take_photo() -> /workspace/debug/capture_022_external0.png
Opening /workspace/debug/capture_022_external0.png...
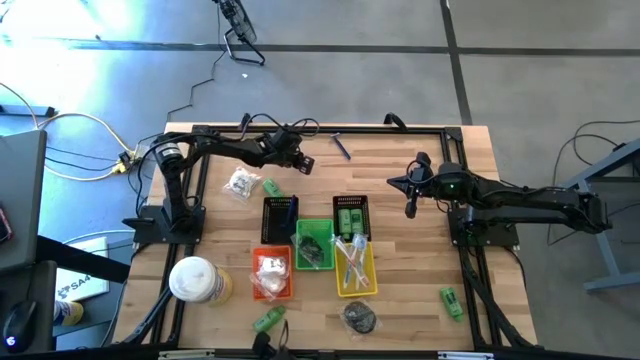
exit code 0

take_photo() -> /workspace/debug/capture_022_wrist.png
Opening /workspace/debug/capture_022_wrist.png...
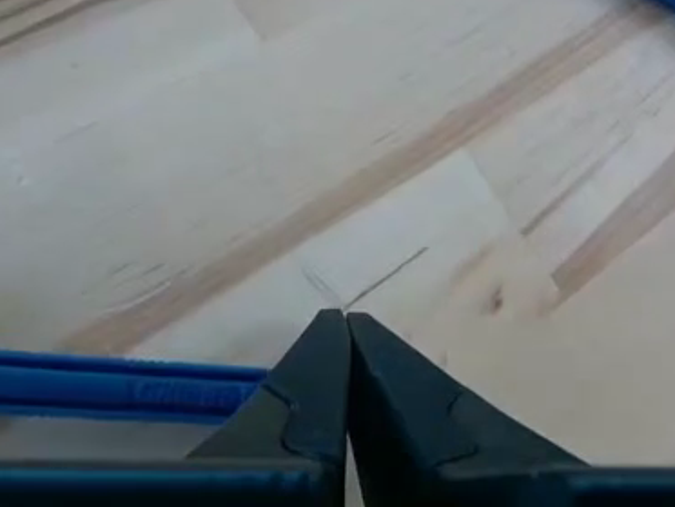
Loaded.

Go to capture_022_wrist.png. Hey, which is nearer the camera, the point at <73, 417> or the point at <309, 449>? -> the point at <309, 449>
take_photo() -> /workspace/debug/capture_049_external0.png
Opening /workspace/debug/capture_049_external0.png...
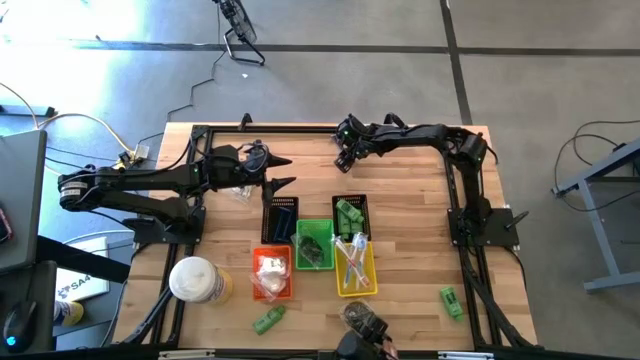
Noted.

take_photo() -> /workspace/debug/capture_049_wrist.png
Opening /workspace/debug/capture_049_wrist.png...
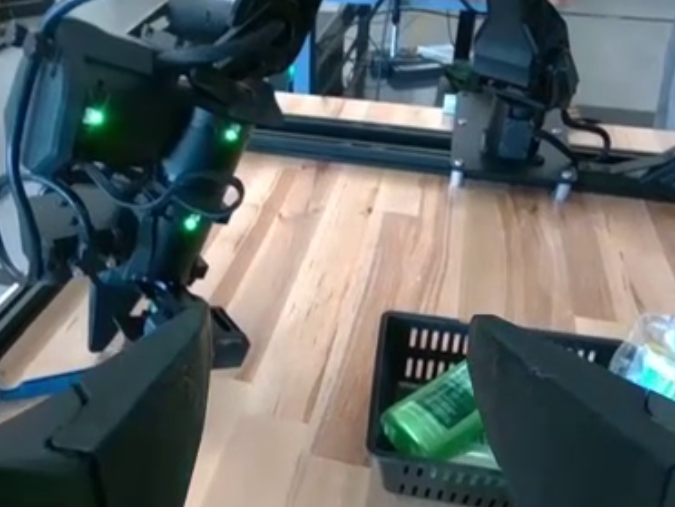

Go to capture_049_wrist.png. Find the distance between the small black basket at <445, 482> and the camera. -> ~32.1 cm
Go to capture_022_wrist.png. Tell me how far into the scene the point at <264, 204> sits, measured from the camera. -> ~12.0 cm
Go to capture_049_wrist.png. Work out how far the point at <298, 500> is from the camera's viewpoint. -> ~33.9 cm
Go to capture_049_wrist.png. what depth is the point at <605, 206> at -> ~61.8 cm
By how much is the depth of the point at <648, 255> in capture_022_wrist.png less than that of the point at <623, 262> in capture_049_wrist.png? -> 39.0 cm
